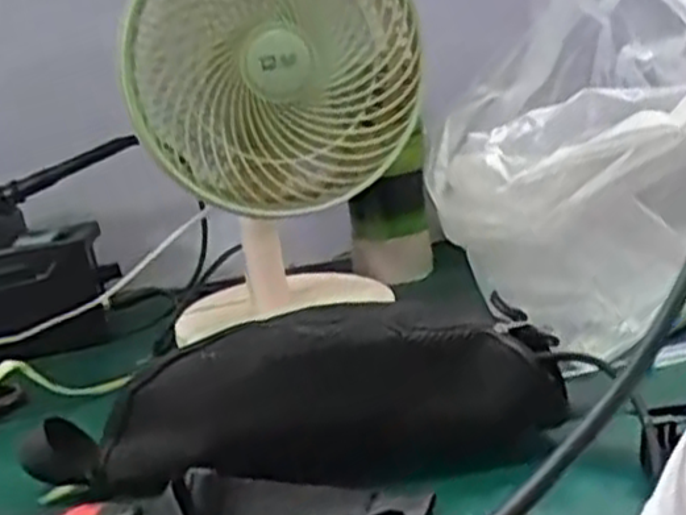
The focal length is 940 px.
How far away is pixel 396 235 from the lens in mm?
924

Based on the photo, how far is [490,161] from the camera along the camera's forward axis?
674 mm

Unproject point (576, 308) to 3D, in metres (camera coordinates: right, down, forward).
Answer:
(0.181, 0.040, 0.737)

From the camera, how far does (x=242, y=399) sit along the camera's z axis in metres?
0.55

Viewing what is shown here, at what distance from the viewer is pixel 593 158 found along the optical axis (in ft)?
2.31

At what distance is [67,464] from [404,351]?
22.3cm

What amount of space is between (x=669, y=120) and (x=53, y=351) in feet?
1.80

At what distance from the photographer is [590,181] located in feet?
2.33

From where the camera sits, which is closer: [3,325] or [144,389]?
[144,389]

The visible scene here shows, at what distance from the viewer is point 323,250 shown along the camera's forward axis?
1.01 meters

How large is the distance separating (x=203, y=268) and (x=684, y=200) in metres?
0.43

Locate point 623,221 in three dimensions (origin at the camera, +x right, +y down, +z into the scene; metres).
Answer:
(0.242, -0.031, 0.816)

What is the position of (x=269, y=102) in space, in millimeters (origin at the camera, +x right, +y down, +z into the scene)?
(-54, -115, 691)

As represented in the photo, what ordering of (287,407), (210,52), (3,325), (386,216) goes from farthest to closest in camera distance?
(386,216)
(3,325)
(210,52)
(287,407)

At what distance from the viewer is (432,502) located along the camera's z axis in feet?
1.67

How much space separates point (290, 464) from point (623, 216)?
1.356 feet

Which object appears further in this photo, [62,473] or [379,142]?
[379,142]

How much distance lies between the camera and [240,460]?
0.55 m

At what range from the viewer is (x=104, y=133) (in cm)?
145.7

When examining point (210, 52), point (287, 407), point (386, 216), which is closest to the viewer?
point (287, 407)

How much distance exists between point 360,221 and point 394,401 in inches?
14.75

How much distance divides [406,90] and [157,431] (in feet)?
1.05

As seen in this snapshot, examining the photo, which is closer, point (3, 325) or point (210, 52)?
point (210, 52)
